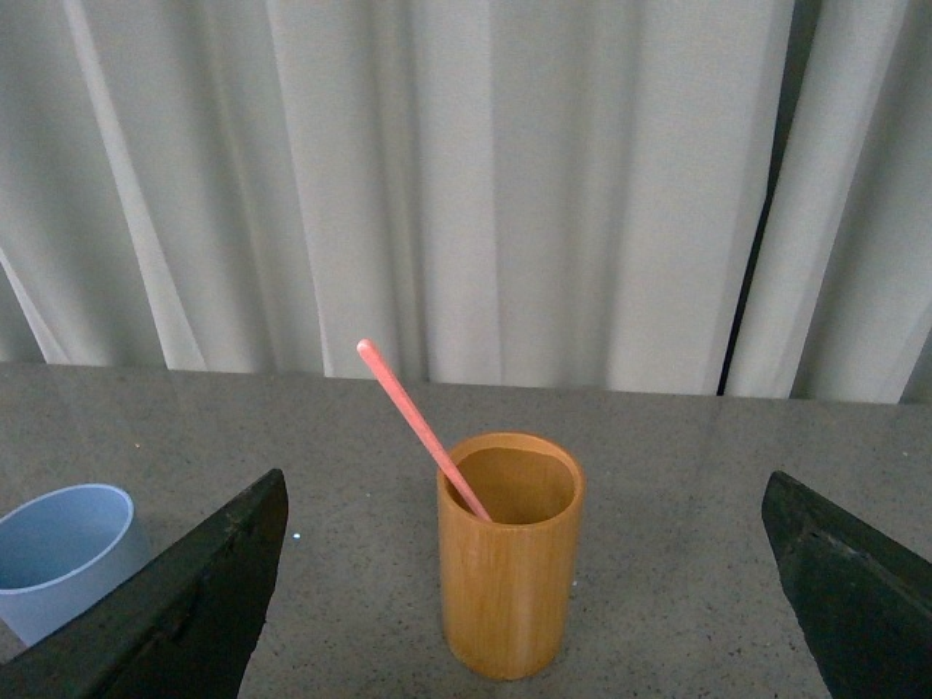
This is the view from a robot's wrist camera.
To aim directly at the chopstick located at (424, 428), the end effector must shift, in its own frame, down.
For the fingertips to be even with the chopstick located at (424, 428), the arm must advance 17.3 centimeters.
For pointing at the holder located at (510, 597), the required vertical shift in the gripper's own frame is down.
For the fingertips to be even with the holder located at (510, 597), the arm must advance 13.1 centimeters.
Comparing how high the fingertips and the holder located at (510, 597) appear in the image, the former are higher.
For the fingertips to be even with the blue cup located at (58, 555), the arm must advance 17.5 centimeters.
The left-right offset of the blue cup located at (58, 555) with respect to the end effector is 26.7 centimeters left.
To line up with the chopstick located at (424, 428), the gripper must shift left.
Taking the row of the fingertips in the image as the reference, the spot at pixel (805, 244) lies above it.
